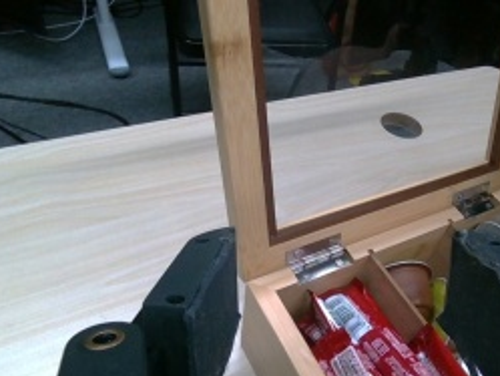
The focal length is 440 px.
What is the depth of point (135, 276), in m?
0.319
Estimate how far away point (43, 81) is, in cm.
146.1
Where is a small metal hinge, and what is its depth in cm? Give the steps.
Location: (318, 258)
Edge pixels: (312, 244), (324, 274)
Apparent size = √((324 - 312)² + (274 - 244)²) = 32 px
True size ≈ 1.9 cm
Depth = focal length · true size / apparent size = 440 · 1.9 / 32 = 26.1 cm
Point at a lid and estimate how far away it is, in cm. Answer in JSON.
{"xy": [388, 143], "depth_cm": 27.0}
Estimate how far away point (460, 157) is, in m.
0.311
